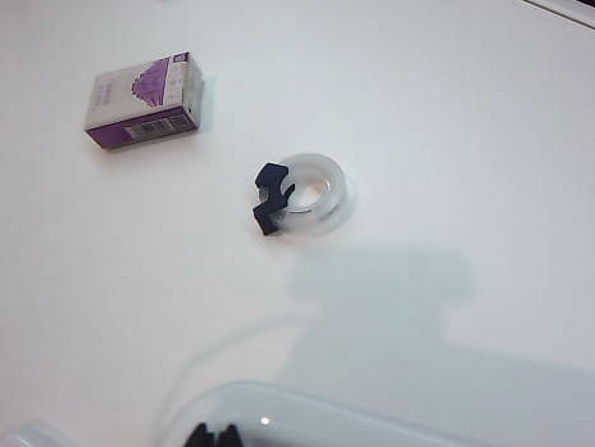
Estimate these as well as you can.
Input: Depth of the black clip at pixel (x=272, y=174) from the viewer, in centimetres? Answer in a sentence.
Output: Relative to the camera, the black clip at pixel (x=272, y=174) sits at a depth of 33.3 centimetres.
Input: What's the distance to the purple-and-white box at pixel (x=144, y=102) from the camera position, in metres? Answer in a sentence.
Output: The camera sees the purple-and-white box at pixel (x=144, y=102) at a depth of 0.392 metres.
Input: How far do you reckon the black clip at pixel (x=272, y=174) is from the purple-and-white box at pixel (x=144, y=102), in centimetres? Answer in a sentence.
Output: The direct distance between the black clip at pixel (x=272, y=174) and the purple-and-white box at pixel (x=144, y=102) works out to 11.7 centimetres.
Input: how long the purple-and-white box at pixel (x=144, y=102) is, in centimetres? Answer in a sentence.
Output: The estimated length of the purple-and-white box at pixel (x=144, y=102) is 8.2 centimetres.
